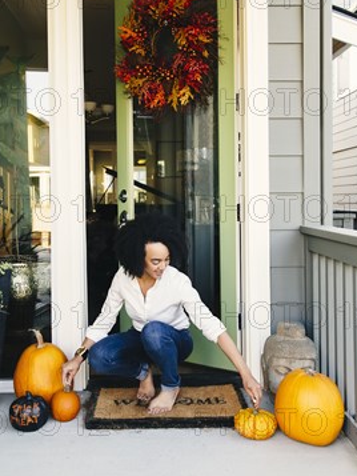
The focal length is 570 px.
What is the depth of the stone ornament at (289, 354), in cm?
280.3
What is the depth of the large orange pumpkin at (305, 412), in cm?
234.6
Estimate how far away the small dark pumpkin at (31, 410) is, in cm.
248.2
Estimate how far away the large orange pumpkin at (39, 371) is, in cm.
274.2
